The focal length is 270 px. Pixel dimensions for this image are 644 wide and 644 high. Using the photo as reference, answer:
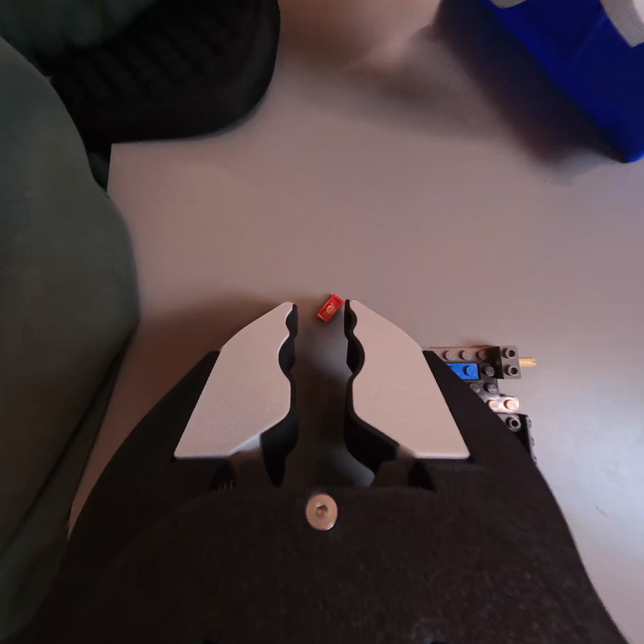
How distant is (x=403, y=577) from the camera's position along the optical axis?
1.65 inches

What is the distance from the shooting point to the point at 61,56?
193 millimetres

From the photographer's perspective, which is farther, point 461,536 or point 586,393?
point 586,393

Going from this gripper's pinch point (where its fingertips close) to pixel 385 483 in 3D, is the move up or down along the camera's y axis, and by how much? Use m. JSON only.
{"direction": "down", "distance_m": 0.042}

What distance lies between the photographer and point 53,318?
0.128 metres

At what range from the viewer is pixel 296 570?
4.3 centimetres

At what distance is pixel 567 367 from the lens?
0.137 m

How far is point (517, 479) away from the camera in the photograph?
5.8 centimetres

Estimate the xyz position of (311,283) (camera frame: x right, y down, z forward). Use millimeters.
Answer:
(-6, -23, 160)

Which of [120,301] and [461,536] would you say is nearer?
[461,536]

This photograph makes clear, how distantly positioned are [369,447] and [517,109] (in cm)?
21.7

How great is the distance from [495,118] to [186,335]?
9.09 inches

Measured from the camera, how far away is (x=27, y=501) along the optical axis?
12.5 cm

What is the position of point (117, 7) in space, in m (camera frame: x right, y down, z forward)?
(-0.133, -0.204, 0.175)

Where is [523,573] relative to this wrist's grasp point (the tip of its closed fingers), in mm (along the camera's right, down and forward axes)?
(32, 48, -102)

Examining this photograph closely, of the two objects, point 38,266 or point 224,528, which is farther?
point 38,266

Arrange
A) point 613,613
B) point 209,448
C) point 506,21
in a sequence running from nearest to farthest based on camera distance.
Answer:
1. point 209,448
2. point 613,613
3. point 506,21

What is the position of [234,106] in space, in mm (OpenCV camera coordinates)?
(-57, -140, 176)

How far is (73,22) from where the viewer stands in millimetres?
177

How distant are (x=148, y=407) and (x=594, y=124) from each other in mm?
308

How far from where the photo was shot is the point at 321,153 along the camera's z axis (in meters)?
0.175

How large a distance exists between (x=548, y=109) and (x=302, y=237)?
0.167 meters

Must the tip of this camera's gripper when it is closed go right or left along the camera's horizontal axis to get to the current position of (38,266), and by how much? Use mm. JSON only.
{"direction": "left", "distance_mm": 132}

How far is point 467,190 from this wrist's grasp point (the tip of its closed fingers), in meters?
0.112

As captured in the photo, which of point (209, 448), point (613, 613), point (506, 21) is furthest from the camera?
point (506, 21)

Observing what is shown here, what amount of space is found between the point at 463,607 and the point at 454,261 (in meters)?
0.147

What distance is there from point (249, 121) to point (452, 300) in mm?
179
